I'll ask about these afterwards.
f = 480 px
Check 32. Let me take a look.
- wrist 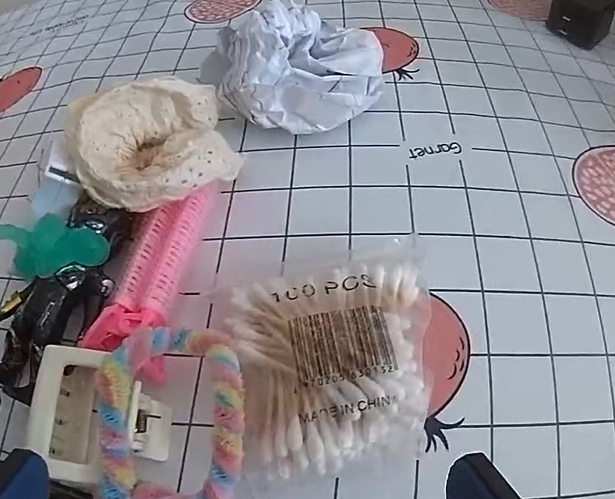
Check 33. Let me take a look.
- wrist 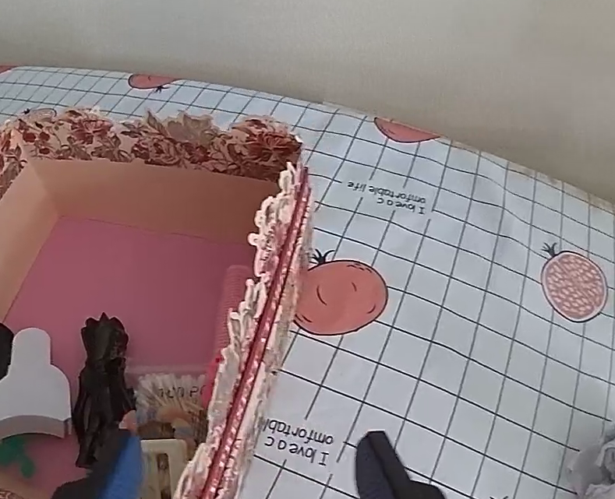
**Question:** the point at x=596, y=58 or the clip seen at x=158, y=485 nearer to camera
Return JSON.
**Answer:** {"answer": "clip seen at x=158, y=485"}

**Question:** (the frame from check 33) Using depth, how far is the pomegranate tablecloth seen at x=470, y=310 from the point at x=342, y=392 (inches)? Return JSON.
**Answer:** {"answer_in": 4.5}

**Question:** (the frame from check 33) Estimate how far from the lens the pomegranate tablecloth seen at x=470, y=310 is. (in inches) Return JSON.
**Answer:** {"answer_in": 13.2}

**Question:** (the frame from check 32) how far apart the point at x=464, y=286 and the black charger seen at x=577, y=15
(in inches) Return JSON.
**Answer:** {"answer_in": 10.3}

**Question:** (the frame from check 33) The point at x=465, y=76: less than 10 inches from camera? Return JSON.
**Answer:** {"answer": false}

